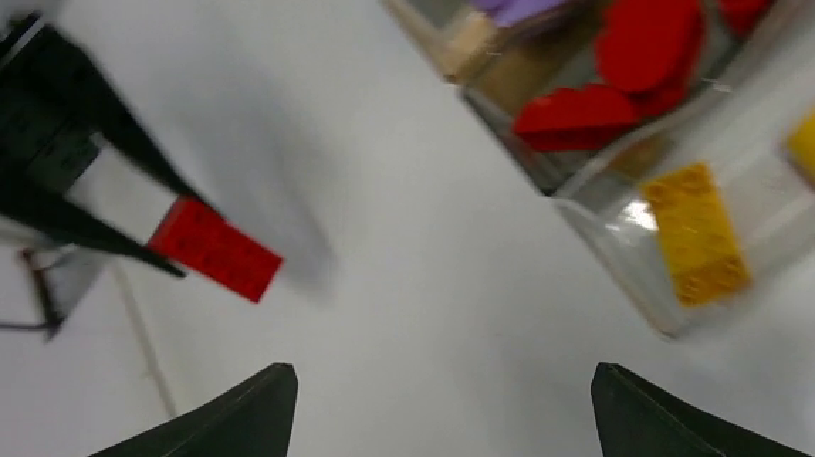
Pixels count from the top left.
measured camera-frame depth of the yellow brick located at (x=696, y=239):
9.9in
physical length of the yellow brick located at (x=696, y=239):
2.4in
